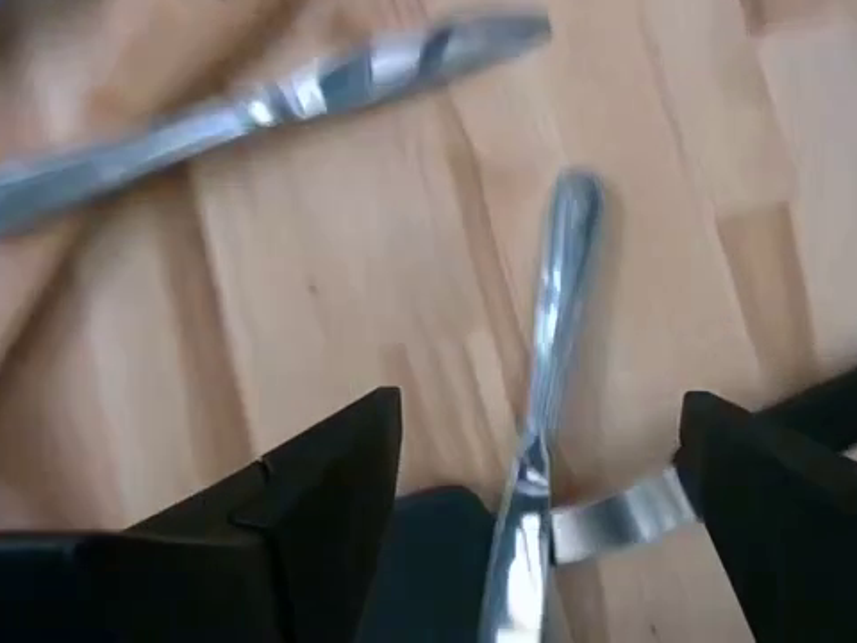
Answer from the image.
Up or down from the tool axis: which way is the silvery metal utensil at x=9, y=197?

Up

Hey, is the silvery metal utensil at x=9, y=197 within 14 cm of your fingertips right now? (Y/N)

N

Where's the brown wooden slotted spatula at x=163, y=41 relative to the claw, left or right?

Left

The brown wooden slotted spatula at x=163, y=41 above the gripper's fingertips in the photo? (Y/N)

Y

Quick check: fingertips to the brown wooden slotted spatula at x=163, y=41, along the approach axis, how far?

12.5 cm

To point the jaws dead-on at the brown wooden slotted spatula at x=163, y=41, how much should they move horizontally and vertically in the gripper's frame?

12.6 cm to the left, then 8.1 cm up

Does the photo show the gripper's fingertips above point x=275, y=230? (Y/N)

N

